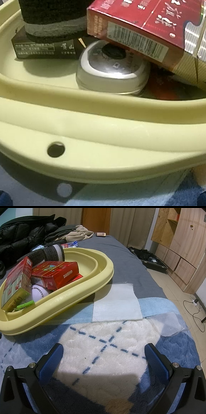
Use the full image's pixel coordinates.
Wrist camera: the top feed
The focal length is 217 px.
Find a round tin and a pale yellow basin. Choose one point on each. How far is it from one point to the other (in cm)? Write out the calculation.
Round tin: at (113, 71), depth ≈ 12.3 cm
Pale yellow basin: at (113, 142), depth ≈ 8.9 cm
Gap across the image ≈ 3.9 cm
Depth gap = 12.3 - 8.9 = 3.4 cm
Distance = √(gap across the image² + depth gap²) = √(3.9² + 3.4²) = 5.2 cm
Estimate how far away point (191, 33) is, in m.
0.107
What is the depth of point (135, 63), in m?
0.125
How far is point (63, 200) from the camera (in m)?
0.106
